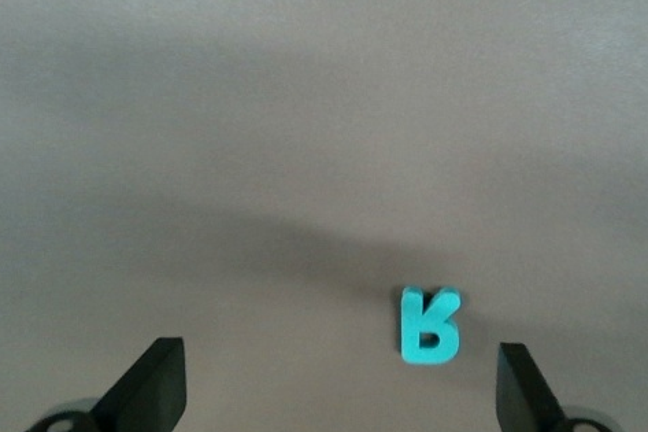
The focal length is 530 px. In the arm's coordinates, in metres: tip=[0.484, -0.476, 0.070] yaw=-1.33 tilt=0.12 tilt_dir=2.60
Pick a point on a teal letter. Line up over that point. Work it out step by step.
Teal letter: at (430, 333)
Spot straight below the gripper: (366, 277)
Gap right in the picture ~ 0.029 m
Gap up in the picture ~ -0.026 m
Picture right, in the arm's axes = (cos(yaw), sin(yaw)) = (cos(-1.33), sin(-1.33)) = (0.238, -0.971)
Picture up, in the arm's axes = (-sin(yaw), cos(yaw)) = (0.971, 0.238)
Move = gap right * picture right + gap up * picture up = 0.029 * (0.238, -0.971) + (-0.026) * (0.971, 0.238) = (-0.018, -0.034) m
Target = tip + move = (0.484, -0.476) + (-0.018, -0.034) = (0.466, -0.510) m
Distance to move = sqrt((-0.018)**2 + (-0.034)**2) = 0.038 m
Already lined up (within 0.02 m)? 0.038 >= 0.02, so no
